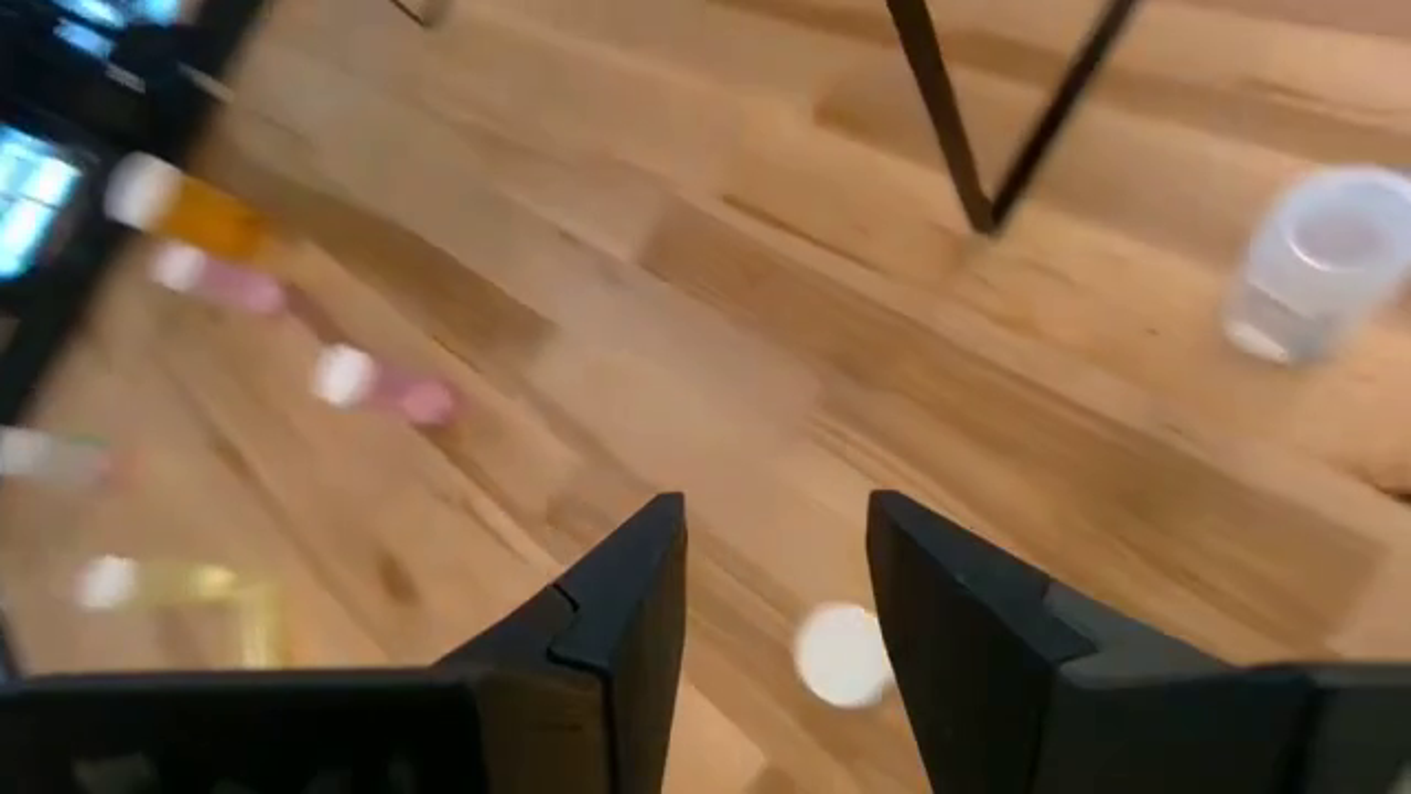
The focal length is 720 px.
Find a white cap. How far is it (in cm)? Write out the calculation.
Location: (841, 649)
Edge pixels: (826, 606), (854, 705)
Size in pixels = √((854 - 826)² + (705 - 606)²) = 103 px
Physical size ≈ 3.5 cm
Depth = focal length × physical size / size in pixels = 720 × 3.5 / 103 = 24.5 cm
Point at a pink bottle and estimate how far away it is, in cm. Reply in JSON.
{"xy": [188, 272], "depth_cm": 41.1}
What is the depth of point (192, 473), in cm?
45.9
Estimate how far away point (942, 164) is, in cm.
28.6
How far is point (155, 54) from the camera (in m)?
0.553
